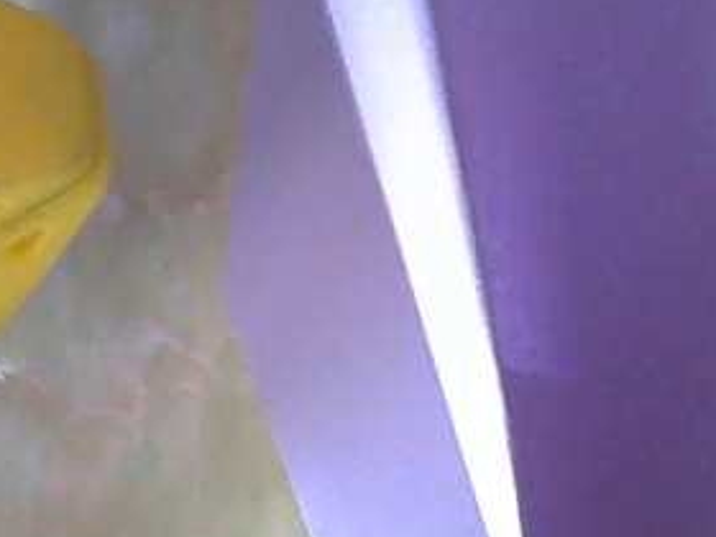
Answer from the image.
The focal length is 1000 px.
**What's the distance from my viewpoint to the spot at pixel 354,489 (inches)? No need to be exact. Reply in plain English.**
The camera is separated from the spot at pixel 354,489 by 5 in.

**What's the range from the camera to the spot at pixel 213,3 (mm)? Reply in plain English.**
The camera is separated from the spot at pixel 213,3 by 165 mm.

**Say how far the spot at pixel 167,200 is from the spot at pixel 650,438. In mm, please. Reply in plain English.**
The vector from the spot at pixel 167,200 to the spot at pixel 650,438 has a length of 103 mm.

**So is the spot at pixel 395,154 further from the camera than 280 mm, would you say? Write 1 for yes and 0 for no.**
0

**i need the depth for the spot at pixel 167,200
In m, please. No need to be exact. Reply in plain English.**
The spot at pixel 167,200 sits 0.17 m from the camera.

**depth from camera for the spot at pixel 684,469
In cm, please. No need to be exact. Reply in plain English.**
Along the camera's viewing axis, the spot at pixel 684,469 is 9 cm out.

